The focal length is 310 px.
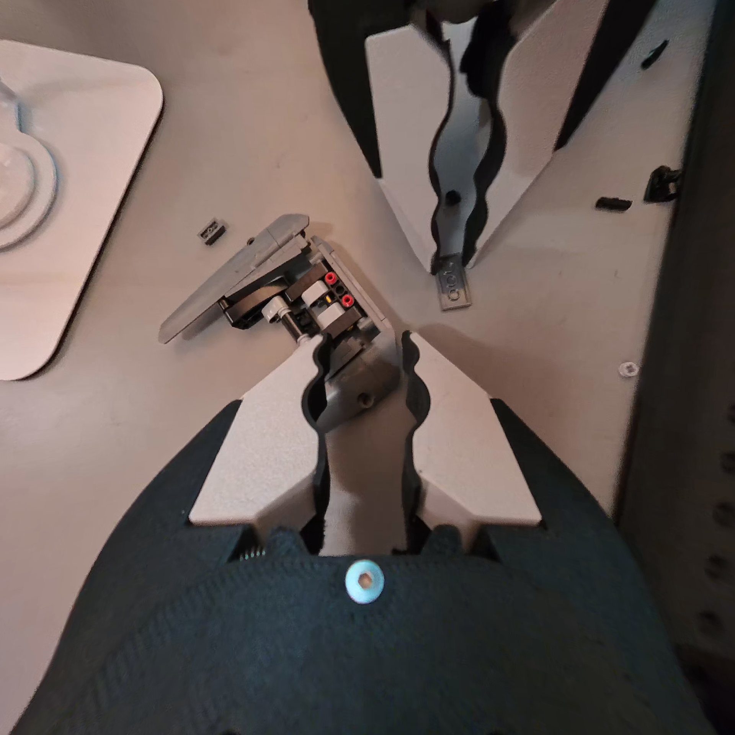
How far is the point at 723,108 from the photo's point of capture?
164 millimetres

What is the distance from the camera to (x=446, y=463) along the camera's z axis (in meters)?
0.073

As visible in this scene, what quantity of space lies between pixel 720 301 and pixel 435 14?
0.173 metres

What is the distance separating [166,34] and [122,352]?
23.1 cm

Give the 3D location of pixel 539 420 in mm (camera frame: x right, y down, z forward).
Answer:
(91, 28, 163)

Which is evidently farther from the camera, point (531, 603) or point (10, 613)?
point (10, 613)

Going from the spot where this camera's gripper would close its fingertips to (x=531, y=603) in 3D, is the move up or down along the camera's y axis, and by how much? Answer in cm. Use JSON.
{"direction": "down", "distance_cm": 5.1}

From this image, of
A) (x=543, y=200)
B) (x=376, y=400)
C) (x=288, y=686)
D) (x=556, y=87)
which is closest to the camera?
(x=288, y=686)

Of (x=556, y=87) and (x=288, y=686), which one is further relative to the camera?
(x=556, y=87)

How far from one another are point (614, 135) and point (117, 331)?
32.2 cm

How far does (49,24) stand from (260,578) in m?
0.409

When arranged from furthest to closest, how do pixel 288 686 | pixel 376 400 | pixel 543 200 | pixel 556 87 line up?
pixel 543 200 > pixel 376 400 > pixel 556 87 > pixel 288 686

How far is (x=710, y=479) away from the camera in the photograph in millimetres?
133

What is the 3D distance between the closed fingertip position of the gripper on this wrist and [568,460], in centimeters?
12.2

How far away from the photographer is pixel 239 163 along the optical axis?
20.1cm

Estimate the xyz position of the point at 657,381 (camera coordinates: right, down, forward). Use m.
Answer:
(0.143, 0.007, 0.152)

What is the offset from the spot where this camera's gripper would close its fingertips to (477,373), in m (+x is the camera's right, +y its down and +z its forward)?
(0.060, 0.019, 0.018)

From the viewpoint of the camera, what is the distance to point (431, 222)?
0.140 meters

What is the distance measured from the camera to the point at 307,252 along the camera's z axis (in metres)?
0.169

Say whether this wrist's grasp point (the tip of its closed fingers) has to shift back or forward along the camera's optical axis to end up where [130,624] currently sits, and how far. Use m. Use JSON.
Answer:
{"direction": "back", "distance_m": 0.104}

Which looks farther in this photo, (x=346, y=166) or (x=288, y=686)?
(x=346, y=166)

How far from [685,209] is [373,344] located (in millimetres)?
182

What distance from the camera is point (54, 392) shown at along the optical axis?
189mm

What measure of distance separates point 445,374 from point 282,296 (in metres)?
0.111

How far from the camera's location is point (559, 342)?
6.61 inches

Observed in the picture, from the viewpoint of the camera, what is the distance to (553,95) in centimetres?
10.0

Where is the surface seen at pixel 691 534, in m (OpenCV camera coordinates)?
(0.138, 0.071, 0.132)
